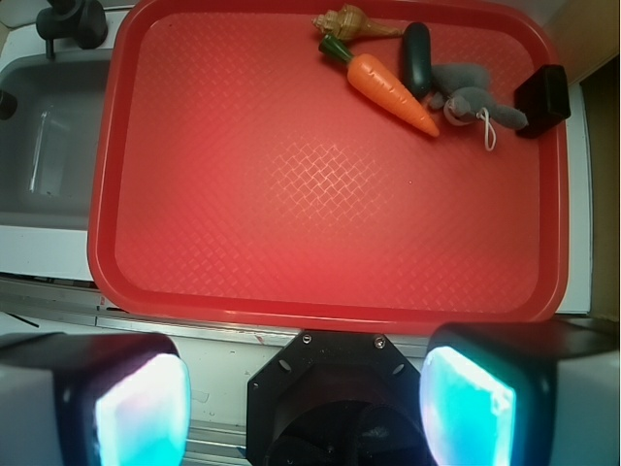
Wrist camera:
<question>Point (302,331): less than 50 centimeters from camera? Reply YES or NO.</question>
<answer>YES</answer>
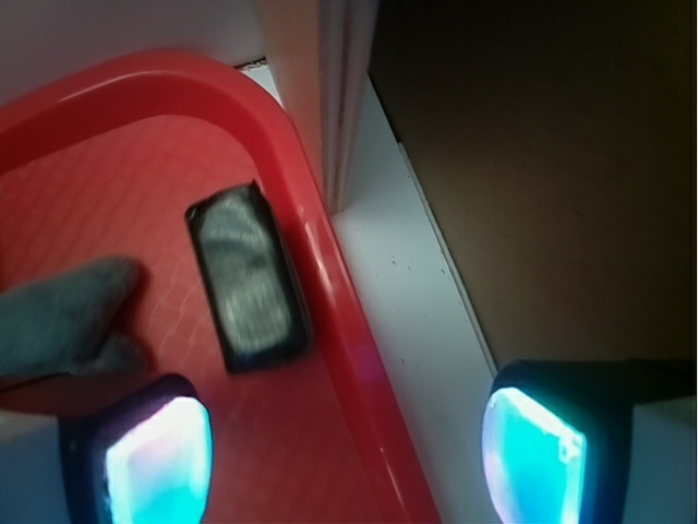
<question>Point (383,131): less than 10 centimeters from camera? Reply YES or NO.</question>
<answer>NO</answer>
